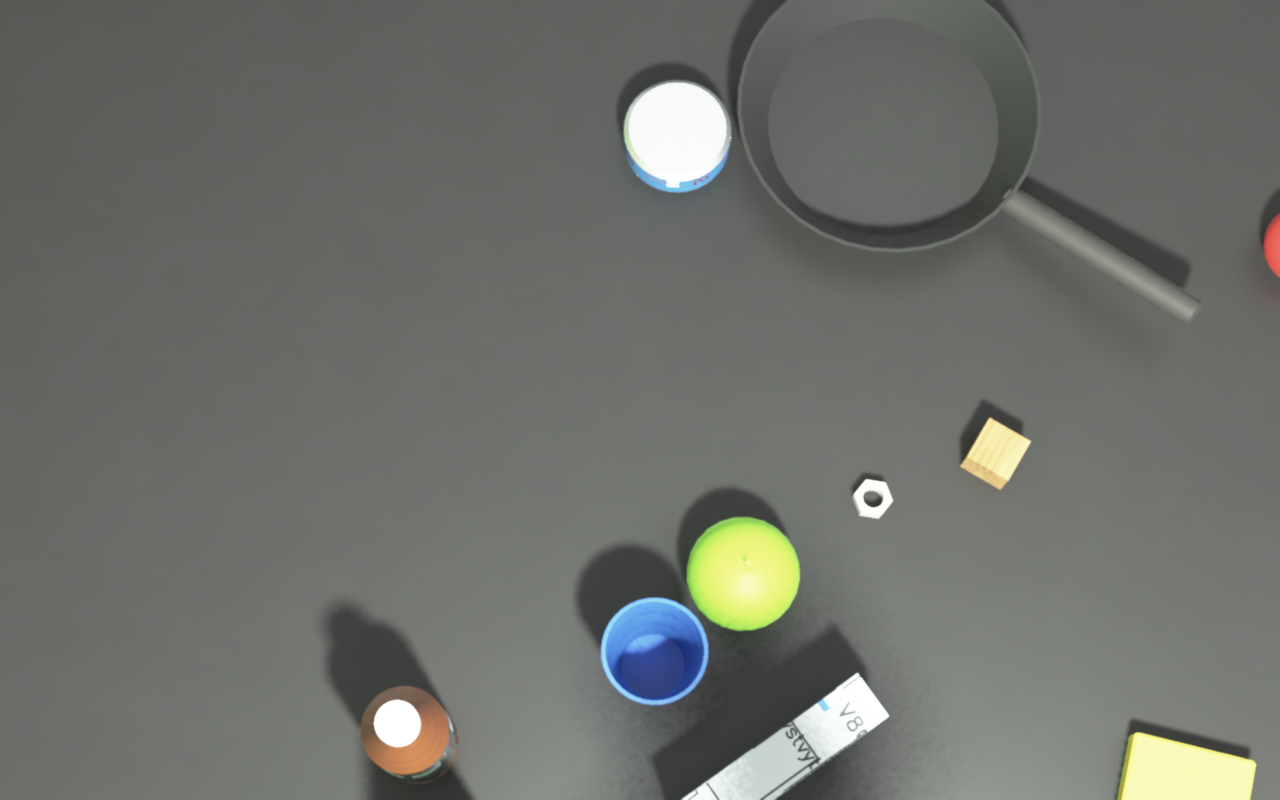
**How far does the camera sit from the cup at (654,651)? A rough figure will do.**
5 feet from the camera.

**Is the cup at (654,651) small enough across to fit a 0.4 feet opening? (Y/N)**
Y.

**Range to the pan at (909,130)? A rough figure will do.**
Somewhere near 6 feet.

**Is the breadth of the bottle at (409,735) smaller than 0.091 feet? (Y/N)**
N.

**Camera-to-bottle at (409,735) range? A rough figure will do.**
Depth: 5 feet.

